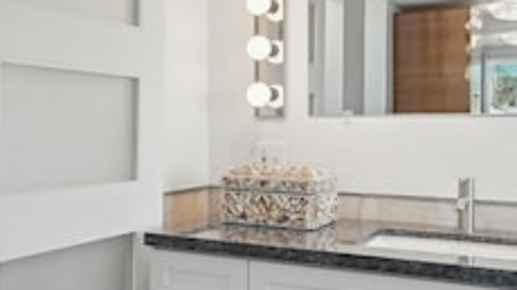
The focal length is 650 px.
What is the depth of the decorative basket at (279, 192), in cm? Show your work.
Edges: (221, 190), (336, 201)
Physical span ~ 36.7 cm
Span in pixels = sqrt((336 - 221)**2 + (201 - 190)**2) = 116 px
Depth = focal length * physical span / span in pixels = 650 * 36.7 / 116 = 205.6 cm
